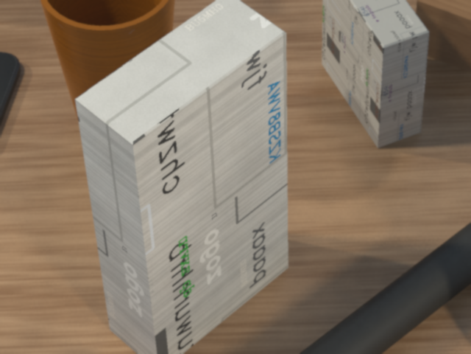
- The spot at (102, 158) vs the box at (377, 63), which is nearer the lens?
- The spot at (102, 158)
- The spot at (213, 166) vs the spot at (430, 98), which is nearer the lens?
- The spot at (213, 166)
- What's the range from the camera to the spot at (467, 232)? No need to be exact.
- 862 mm
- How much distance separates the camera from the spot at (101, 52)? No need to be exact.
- 867 mm
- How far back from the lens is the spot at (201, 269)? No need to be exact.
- 813 mm
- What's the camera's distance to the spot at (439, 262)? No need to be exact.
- 850 mm
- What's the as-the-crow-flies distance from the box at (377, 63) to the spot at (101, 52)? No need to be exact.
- 145 mm
